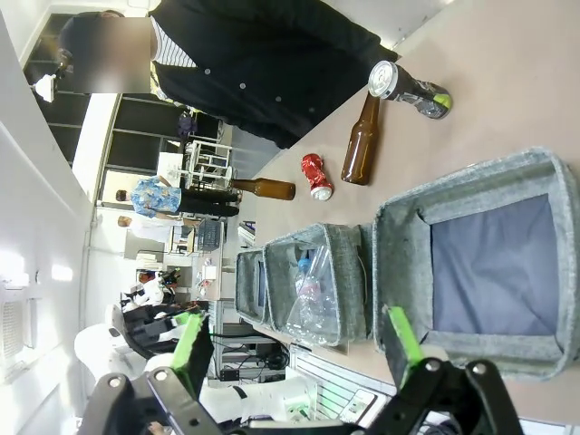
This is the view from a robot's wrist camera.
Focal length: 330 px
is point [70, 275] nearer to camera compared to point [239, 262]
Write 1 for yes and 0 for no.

0

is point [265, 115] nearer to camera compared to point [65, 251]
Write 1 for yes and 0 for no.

1

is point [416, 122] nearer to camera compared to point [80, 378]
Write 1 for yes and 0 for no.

1

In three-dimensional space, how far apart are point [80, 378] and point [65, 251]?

1.99 m

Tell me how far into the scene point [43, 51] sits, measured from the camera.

3.27 m or so.

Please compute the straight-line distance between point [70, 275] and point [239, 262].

Estimated: 4.00 m.

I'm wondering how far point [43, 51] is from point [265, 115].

They're about 4.77 m apart.

